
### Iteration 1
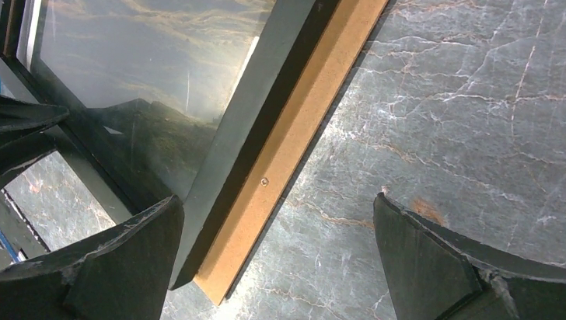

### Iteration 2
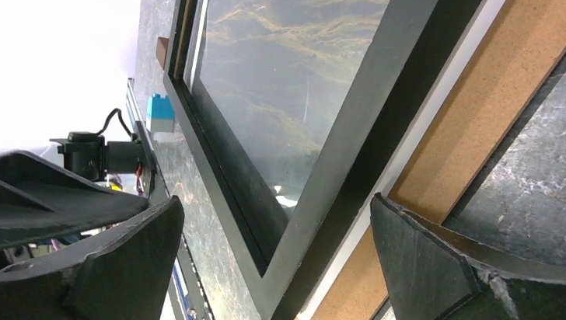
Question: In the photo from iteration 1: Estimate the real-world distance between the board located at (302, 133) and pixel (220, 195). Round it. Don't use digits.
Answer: seven centimetres

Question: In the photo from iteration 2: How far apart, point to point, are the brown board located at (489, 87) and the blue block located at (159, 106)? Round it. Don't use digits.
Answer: forty-three centimetres

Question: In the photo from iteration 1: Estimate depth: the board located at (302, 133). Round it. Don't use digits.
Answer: nineteen centimetres

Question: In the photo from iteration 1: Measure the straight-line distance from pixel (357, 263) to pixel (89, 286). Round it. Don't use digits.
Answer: fourteen centimetres

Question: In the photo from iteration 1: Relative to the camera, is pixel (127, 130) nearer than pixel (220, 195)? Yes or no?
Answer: no

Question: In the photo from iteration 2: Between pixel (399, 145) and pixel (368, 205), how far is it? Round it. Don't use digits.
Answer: three centimetres

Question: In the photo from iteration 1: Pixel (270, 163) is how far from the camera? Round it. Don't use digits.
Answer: twenty centimetres

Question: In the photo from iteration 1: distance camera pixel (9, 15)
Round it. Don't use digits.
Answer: thirty-four centimetres

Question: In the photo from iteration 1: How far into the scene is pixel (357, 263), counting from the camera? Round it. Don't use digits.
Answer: eighteen centimetres

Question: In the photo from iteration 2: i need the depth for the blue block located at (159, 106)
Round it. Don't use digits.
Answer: forty-seven centimetres

